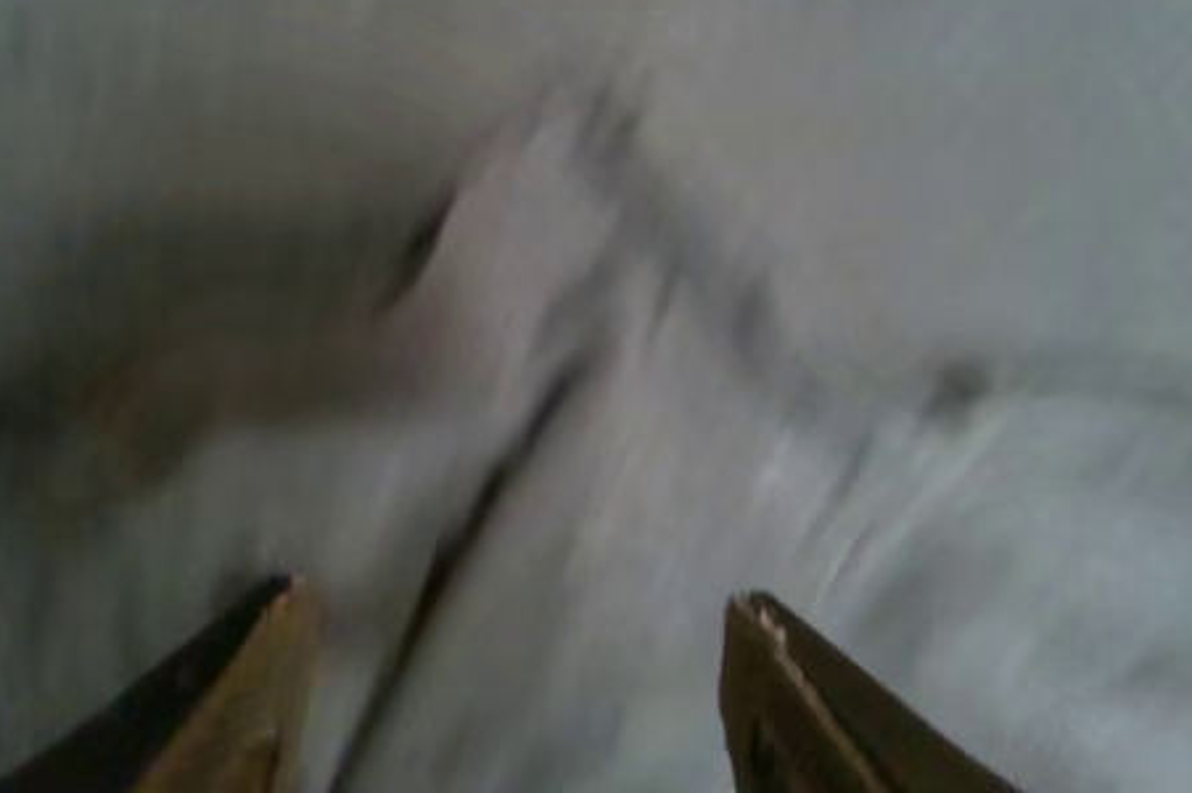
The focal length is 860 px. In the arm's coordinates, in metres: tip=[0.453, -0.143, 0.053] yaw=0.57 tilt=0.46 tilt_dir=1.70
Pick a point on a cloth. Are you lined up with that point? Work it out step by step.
Cloth: pixel (857, 326)
Going straight down, the gripper lands at: (449, 494)
Gap right in the image: about 0.080 m
Gap up in the image: about 0.030 m
Image right, in the arm's axes = (cos(yaw), sin(yaw)) = (cos(0.57), sin(0.57)) = (0.842, 0.540)
Image up, in the arm's axes = (-sin(yaw), cos(yaw)) = (-0.540, 0.842)
Move = gap right * image right + gap up * image up = 0.080 * (0.842, 0.540) + 0.030 * (-0.540, 0.842) = (0.051, 0.068) m
Goal = tip + move = (0.453, -0.143) + (0.051, 0.068) = (0.504, -0.075) m
Length of the move = sqrt(0.051^2 + 0.068^2) = 0.085 m
Lined up (within 0.02 m)? 0.085 >= 0.02, so no
